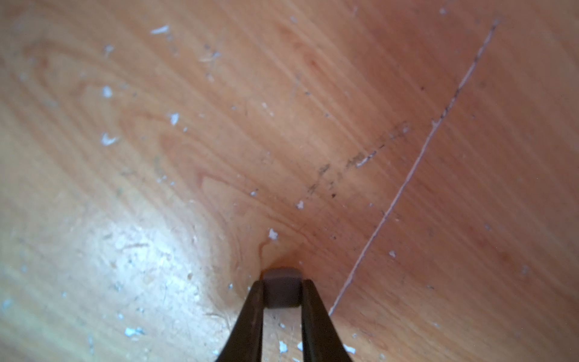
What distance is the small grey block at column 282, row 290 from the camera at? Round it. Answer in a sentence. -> It's about 4 inches away.
